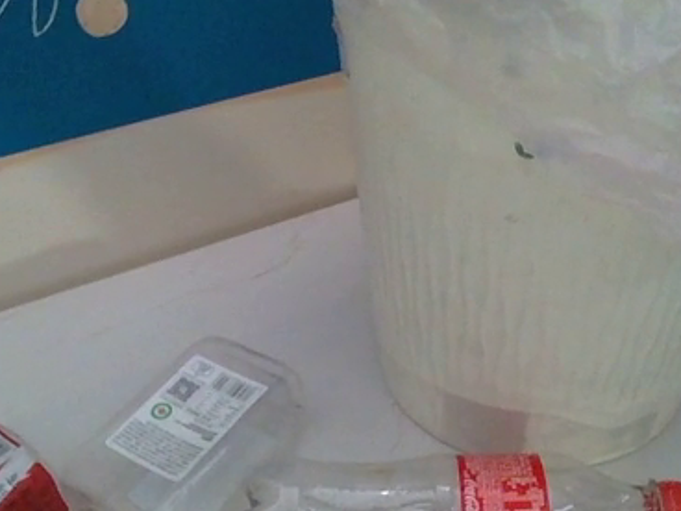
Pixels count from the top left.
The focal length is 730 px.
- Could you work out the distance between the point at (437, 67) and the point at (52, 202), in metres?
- 0.401 metres.
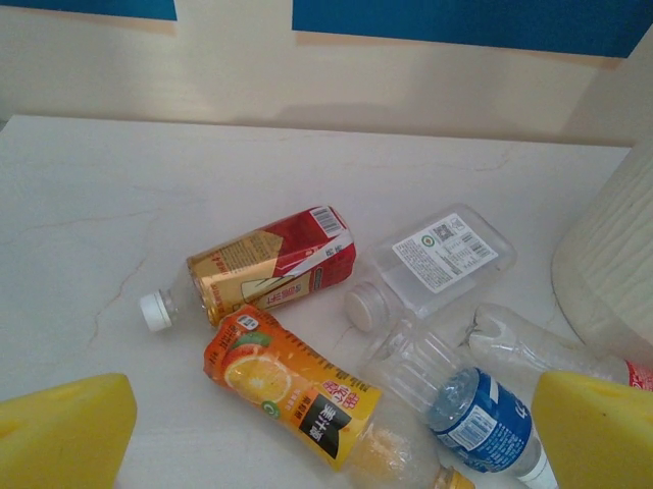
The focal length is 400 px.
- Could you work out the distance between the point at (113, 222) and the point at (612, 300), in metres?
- 0.481 metres.
